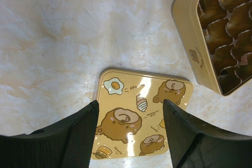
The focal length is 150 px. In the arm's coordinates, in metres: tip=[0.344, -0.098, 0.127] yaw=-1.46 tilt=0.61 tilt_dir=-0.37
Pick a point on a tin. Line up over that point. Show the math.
Tin: pixel (190, 45)
Spot straight below the gripper: (111, 76)
Offset right in the picture ≈ 0.130 m
Offset up in the picture ≈ 0.046 m
Picture right, in the arm's axes = (cos(yaw), sin(yaw)) = (cos(-1.46), sin(-1.46)) = (0.111, -0.994)
Picture up, in the arm's axes = (-sin(yaw), cos(yaw)) = (0.994, 0.111)
Move = offset right × picture right + offset up × picture up = 0.130 × (0.111, -0.994) + 0.046 × (0.994, 0.111) = (0.060, -0.124) m
Target = tip + move = (0.344, -0.098) + (0.060, -0.124) = (0.404, -0.222) m
Length of the move = √(0.060² + (-0.124)²) = 0.138 m
Lined up before moving (within 0.02 m)? 0.138 ≥ 0.02, so no
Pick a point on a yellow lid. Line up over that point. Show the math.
Yellow lid: pixel (144, 112)
Spot straight below the gripper: (111, 76)
Offset right in the picture ≈ 0.059 m
Offset up in the picture ≈ -0.075 m
Picture right, in the arm's axes = (cos(yaw), sin(yaw)) = (cos(-1.46), sin(-1.46)) = (0.111, -0.994)
Picture up, in the arm's axes = (-sin(yaw), cos(yaw)) = (0.994, 0.111)
Move = offset right × picture right + offset up × picture up = 0.059 × (0.111, -0.994) + (-0.075) × (0.994, 0.111) = (-0.068, -0.067) m
Target = tip + move = (0.344, -0.098) + (-0.068, -0.067) = (0.276, -0.165) m
Length of the move = √((-0.068)² + (-0.067)²) = 0.095 m
Lined up before moving (within 0.02 m)? 0.095 ≥ 0.02, so no
